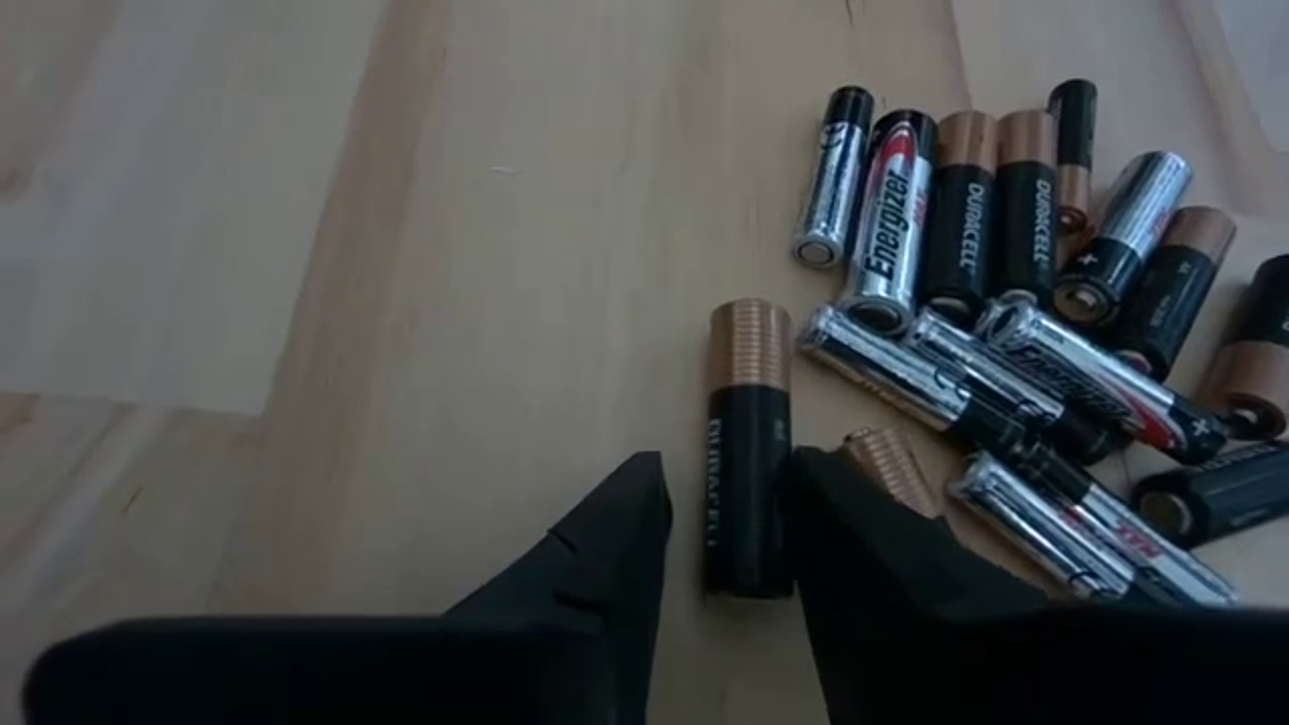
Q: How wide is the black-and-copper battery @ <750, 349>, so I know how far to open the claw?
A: Something like 0.5 inches.
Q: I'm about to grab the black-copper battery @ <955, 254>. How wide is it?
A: It measures about 0.4 inches.
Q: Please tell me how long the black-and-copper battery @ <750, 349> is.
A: I make the black-and-copper battery @ <750, 349> about 1.9 inches.
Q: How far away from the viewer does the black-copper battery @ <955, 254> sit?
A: Close to 4.8 inches.
